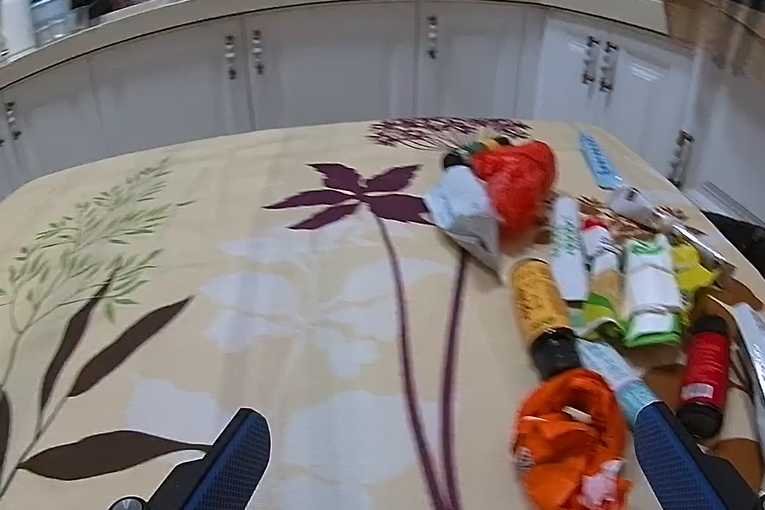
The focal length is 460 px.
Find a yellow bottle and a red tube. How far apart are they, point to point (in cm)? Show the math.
Yellow bottle: at (541, 309), depth ≈ 20.8 cm
Red tube: at (704, 375), depth ≈ 17.4 cm
Difference in the image plane ≈ 7.5 cm
Depth difference = 20.8 − 17.4 = 3.4 cm
Straight-line distance = √(difference in the image plane² + depth difference²) = √(7.5² + 3.4²) = 8.2 cm
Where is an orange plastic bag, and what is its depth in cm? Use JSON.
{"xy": [567, 449], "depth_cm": 14.2}
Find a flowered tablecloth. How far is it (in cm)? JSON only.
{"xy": [164, 309], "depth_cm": 22.3}
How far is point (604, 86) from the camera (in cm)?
89.8
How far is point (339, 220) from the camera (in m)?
0.300
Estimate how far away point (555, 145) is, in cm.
42.8
